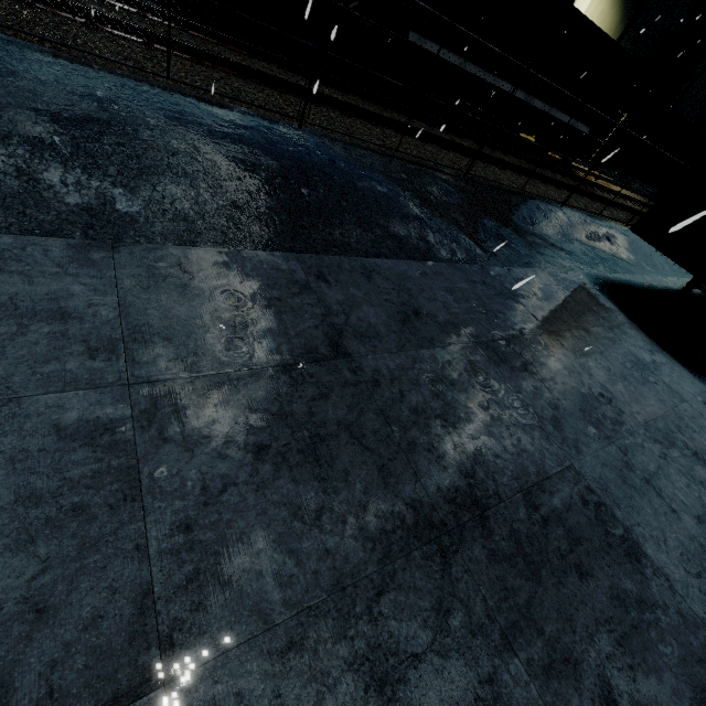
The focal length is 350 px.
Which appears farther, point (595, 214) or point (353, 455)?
point (595, 214)

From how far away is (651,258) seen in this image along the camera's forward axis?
37.2ft

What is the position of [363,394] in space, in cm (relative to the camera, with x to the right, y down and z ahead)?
(7, 28, 235)

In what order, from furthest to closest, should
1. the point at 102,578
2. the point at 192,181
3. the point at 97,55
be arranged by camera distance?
the point at 97,55
the point at 192,181
the point at 102,578

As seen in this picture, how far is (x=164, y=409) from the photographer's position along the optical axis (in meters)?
1.79

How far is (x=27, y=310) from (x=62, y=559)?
1.33m

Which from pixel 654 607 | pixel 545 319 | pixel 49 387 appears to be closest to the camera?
pixel 49 387

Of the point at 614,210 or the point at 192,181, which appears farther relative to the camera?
the point at 614,210

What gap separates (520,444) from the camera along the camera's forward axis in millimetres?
2590

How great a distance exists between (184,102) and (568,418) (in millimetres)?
6344

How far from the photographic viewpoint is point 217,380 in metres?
2.02

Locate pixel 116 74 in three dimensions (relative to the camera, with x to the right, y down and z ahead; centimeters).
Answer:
(-326, -384, 486)

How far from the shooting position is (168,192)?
376 centimetres

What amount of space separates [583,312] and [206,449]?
5.09 meters

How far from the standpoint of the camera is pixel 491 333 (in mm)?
3531

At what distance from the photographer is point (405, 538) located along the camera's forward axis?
179 centimetres

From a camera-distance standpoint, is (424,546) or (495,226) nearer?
(424,546)

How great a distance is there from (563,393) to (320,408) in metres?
2.43

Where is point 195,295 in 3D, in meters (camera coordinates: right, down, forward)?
(-1.07, -0.39, 2.40)

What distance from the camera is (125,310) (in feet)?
6.90

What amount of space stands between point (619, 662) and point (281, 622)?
1733mm

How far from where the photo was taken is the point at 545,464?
2.54 meters

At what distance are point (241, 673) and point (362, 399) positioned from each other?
1425mm
